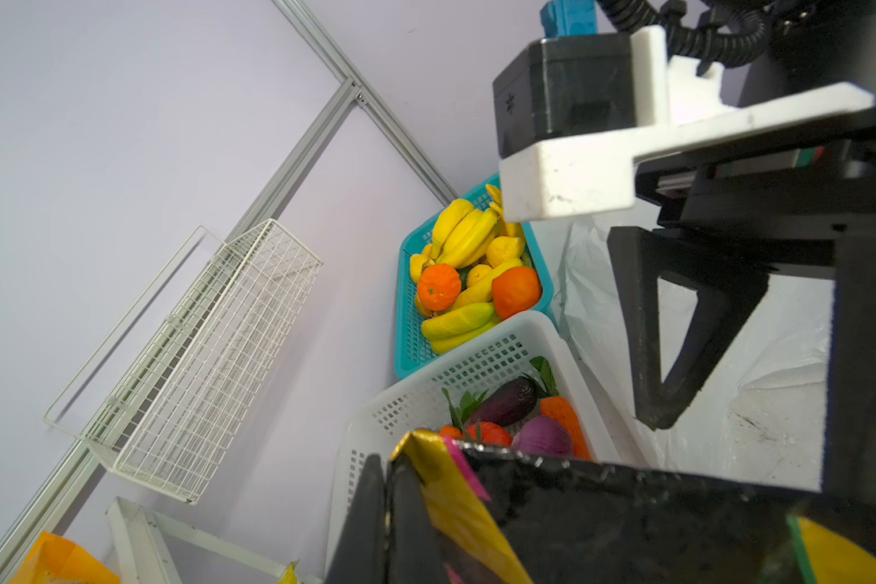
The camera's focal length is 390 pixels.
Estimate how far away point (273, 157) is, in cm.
65.2
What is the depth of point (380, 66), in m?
0.77
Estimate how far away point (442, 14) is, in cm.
65.9
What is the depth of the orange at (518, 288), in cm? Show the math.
Real span ~ 6.5 cm
Opposite edges: (493, 300), (538, 280)
Span in the image = sqrt((538 - 493)**2 + (300 - 280)**2) = 49 px
Depth = focal length * real span / span in the image = 390 * 6.5 / 49 = 51.7 cm
